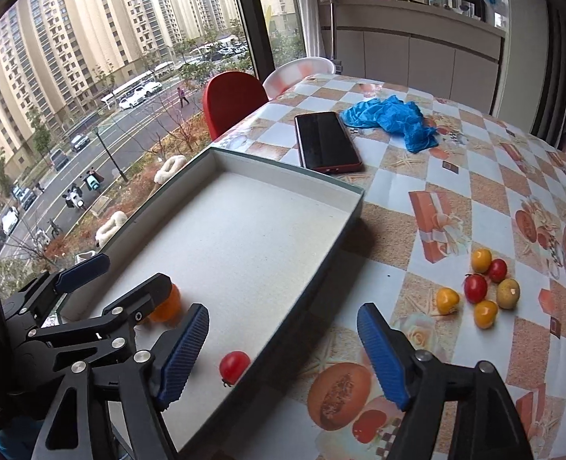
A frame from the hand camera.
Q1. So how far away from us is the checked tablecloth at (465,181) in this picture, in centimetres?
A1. about 24.2 cm

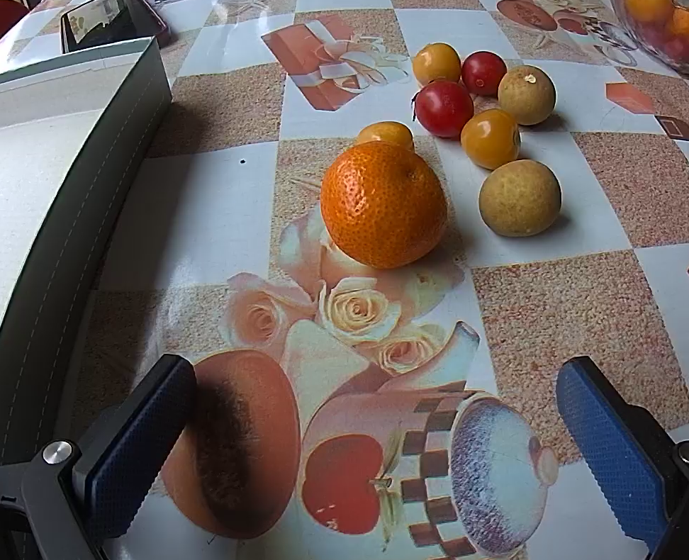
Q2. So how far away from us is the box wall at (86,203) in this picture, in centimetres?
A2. about 12.9 cm

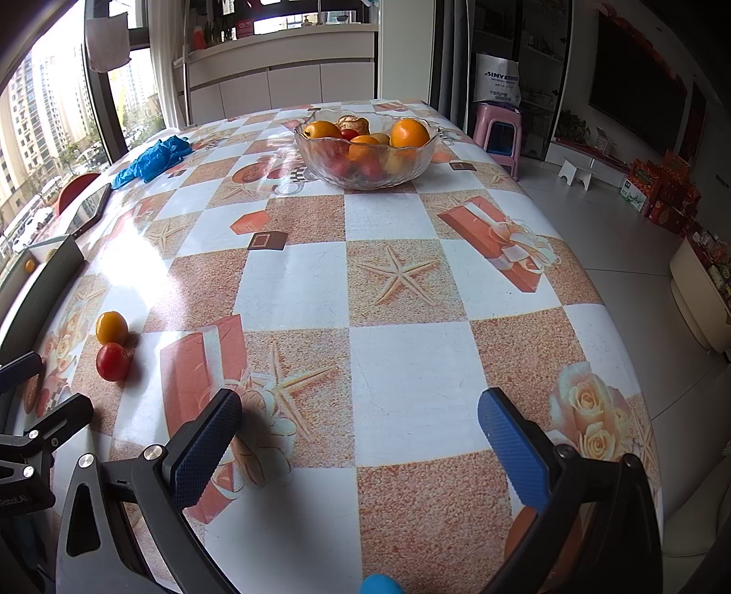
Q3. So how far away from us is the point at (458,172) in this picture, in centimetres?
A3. about 23.7 cm

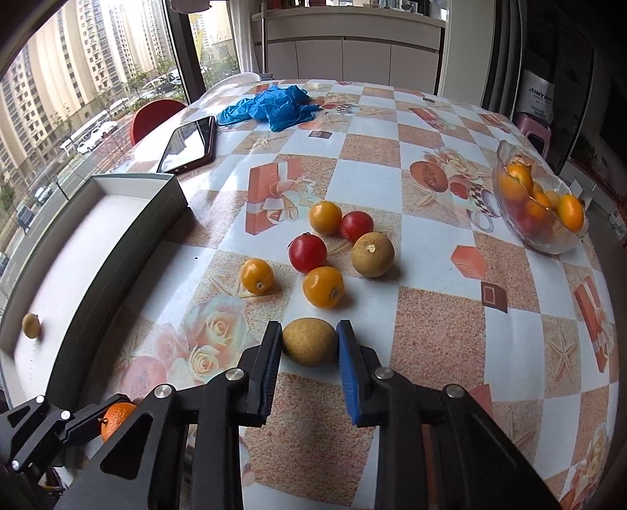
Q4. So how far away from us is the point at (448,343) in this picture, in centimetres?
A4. about 11.8 cm

